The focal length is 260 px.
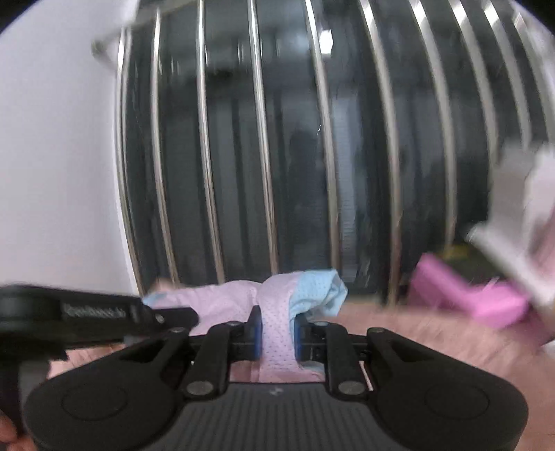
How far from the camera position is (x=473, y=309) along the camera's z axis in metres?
0.25

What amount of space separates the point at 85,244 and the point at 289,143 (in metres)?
0.61

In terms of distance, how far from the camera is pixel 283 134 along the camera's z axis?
0.53 metres

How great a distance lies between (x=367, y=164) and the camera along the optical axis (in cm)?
54.4

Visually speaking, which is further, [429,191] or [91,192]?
[91,192]

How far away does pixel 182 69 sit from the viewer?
0.51 metres

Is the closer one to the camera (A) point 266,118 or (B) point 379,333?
(B) point 379,333

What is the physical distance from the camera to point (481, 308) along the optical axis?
246 millimetres

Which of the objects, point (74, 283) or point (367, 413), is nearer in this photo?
point (367, 413)

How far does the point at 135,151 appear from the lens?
610 millimetres

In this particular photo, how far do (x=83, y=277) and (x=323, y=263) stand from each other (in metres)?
0.65

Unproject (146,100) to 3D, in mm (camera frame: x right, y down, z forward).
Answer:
(-368, -424, 563)

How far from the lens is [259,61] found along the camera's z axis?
44.1cm

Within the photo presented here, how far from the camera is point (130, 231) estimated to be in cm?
61.3

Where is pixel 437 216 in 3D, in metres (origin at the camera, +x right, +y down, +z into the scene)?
(0.347, -0.076, 0.477)

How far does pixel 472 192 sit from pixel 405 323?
0.36 metres

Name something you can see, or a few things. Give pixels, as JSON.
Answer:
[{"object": "plain white wall", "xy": [52, 156]}, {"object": "light blue band", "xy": [322, 291]}]

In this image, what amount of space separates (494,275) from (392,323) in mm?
190
